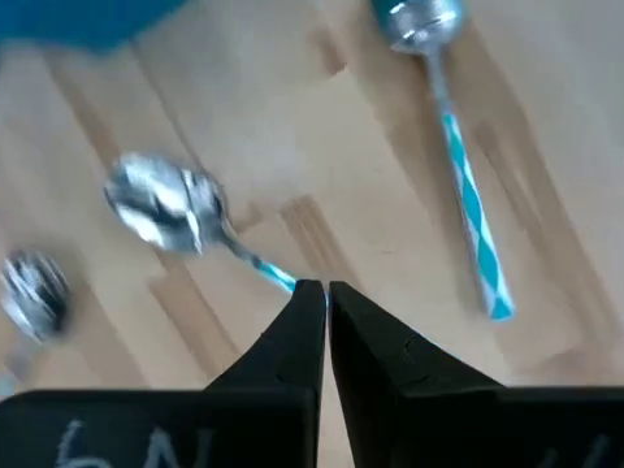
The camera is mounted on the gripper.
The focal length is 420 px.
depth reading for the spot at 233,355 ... 225 mm
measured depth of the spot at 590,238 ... 203 mm
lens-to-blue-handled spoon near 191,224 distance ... 208 mm
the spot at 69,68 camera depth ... 208 mm
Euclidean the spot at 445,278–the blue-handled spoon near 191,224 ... 128 mm
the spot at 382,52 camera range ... 198 mm
